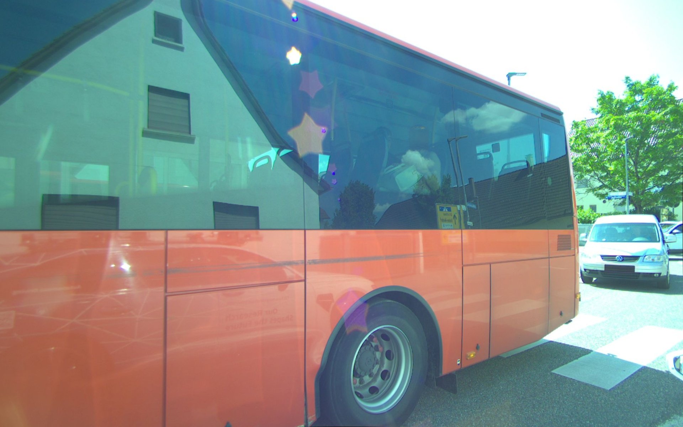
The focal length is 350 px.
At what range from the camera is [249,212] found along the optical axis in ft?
6.28

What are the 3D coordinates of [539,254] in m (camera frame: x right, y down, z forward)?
(2.12, 0.40, 3.80)

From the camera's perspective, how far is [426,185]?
300 cm

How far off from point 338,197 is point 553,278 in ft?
10.1

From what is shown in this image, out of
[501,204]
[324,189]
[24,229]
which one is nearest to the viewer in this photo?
[24,229]

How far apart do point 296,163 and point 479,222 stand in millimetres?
1752

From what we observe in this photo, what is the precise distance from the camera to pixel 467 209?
3130mm

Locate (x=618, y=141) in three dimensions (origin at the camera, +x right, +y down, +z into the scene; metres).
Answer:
(16.92, -4.44, 21.59)

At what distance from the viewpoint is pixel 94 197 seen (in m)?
1.43

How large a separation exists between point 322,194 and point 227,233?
0.68 meters

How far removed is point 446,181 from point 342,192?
1055mm

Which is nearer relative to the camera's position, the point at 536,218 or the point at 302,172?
the point at 302,172

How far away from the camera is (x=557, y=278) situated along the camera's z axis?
4.03 metres

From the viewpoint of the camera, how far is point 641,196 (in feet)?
71.5

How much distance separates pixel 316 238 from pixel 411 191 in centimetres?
104

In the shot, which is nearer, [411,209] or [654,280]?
[411,209]

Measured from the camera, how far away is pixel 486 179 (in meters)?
3.41

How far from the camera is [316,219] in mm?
2127

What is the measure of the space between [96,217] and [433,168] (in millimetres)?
2403

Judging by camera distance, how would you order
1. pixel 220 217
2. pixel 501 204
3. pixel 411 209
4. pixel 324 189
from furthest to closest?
pixel 501 204 → pixel 411 209 → pixel 324 189 → pixel 220 217

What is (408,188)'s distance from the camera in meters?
2.90

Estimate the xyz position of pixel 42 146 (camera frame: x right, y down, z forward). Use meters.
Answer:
(-1.24, -0.28, 1.44)
